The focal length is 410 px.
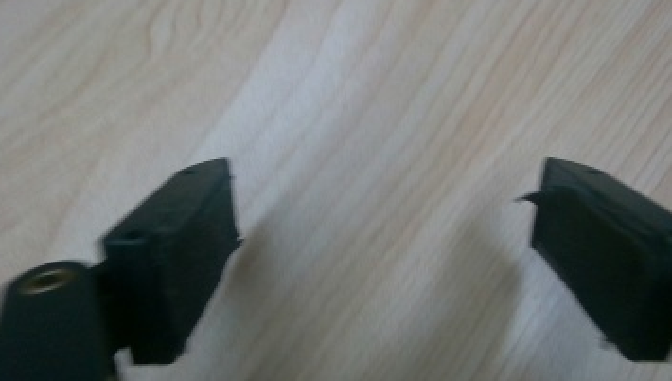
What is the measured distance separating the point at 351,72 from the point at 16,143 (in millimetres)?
99

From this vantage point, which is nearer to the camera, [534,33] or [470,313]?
[470,313]

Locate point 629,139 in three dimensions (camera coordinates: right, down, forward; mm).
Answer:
(89, -15, 119)

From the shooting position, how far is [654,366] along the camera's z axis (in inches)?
3.80

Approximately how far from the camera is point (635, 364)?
3.80 inches

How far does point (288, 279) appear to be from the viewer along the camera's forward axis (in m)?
0.106

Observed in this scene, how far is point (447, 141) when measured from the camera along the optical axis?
4.71 inches

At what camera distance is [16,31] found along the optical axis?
135mm

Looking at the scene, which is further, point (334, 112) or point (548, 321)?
point (334, 112)

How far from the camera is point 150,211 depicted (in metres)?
0.074

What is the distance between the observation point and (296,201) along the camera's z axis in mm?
113

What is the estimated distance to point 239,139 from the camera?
4.75 inches

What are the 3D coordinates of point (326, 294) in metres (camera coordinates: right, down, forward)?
(-0.002, 0.026, 0.104)

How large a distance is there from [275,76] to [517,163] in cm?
7.7

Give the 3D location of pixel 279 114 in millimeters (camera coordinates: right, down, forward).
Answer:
(-17, -22, 123)

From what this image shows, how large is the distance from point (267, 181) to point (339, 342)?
4.7 cm

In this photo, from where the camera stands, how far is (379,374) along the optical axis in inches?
3.83

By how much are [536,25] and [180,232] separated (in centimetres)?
13.0

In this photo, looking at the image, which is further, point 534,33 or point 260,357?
point 534,33

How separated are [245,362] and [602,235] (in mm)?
81
